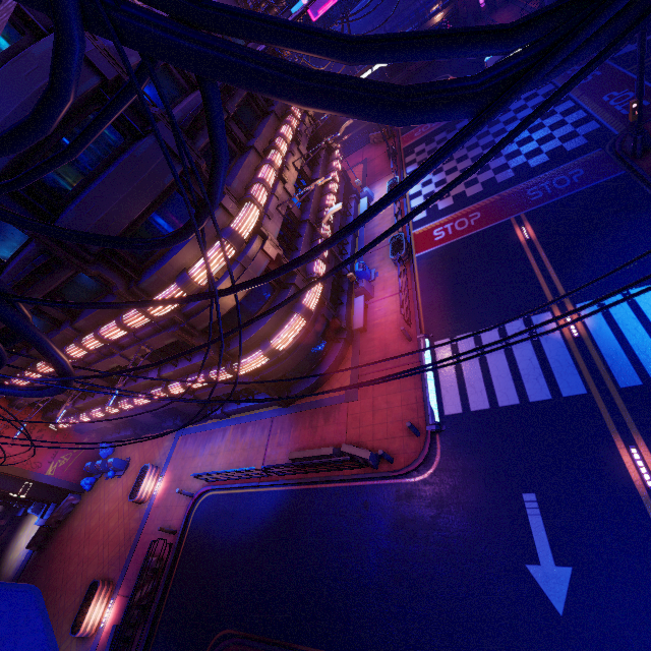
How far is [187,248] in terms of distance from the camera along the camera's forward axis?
39.5 ft

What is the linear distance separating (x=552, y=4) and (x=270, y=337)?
14.2 meters

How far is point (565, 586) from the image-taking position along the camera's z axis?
348 inches

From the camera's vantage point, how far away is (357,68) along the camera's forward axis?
4500 cm

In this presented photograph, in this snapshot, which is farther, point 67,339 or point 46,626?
point 67,339

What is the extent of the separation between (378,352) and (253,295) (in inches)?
280

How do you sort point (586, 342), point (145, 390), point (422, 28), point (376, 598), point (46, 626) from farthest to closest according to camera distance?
point (422, 28) → point (145, 390) → point (586, 342) → point (376, 598) → point (46, 626)

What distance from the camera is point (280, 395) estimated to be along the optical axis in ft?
59.7

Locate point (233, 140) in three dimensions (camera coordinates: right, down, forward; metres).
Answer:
(-4.43, -8.88, 15.65)

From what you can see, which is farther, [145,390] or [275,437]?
[145,390]

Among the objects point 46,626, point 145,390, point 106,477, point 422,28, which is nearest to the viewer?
point 46,626

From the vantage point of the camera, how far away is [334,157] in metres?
24.7

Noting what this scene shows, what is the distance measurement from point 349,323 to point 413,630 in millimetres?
13580

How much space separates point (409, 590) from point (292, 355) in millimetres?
10102

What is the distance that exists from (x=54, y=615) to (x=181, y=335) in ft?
65.5

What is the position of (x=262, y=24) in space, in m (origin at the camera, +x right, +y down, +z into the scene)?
(-0.33, -1.60, 1.73)

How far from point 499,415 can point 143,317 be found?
14.3m

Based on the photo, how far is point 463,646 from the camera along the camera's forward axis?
364 inches

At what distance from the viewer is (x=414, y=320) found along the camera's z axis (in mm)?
17109

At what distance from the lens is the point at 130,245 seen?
302 centimetres

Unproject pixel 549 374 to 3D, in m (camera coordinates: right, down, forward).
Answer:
(8.38, 1.84, 12.16)

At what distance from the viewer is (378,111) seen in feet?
6.00

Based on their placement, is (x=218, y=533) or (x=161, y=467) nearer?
(x=218, y=533)
